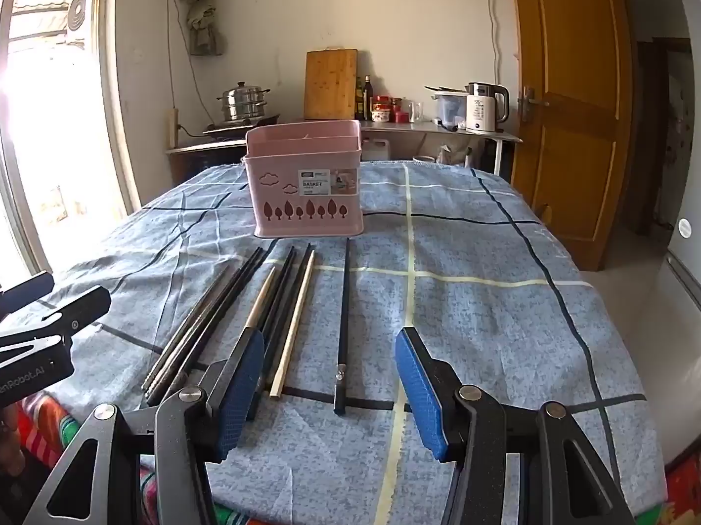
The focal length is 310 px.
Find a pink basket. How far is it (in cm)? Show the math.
Location: (303, 168)
Edge pixels: (248, 180), (358, 178)
Size in pixels = √((358 − 248)² + (180 − 178)²) = 110 px
Physical size ≈ 13.8 cm
Depth = focal length × physical size ÷ size in pixels = 310 × 13.8 ÷ 110 = 38.9 cm
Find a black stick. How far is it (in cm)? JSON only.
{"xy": [347, 264], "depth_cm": 32.8}
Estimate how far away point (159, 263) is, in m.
0.36
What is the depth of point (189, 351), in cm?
22.8
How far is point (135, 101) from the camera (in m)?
1.20
